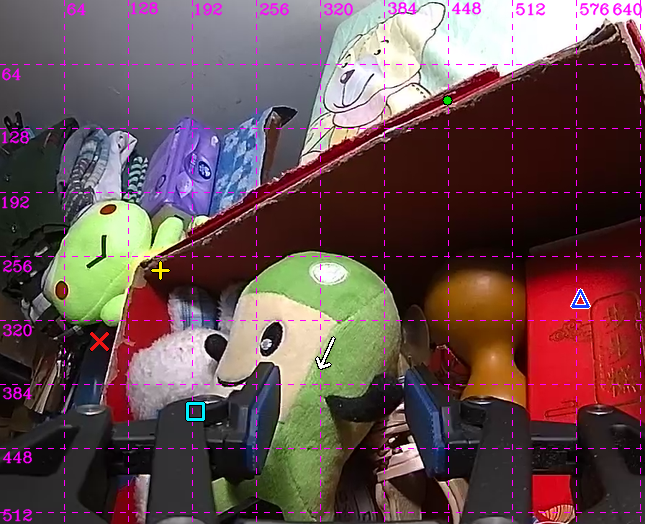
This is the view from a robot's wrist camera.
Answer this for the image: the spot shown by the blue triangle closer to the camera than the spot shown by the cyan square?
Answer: no
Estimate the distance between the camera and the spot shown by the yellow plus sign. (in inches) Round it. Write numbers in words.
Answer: twelve inches
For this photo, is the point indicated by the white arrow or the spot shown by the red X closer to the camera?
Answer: the point indicated by the white arrow
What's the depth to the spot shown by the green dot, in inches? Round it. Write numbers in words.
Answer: seven inches
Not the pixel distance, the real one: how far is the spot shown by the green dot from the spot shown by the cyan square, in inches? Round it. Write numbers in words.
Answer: six inches
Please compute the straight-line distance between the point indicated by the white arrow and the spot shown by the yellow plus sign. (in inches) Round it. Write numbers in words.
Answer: six inches
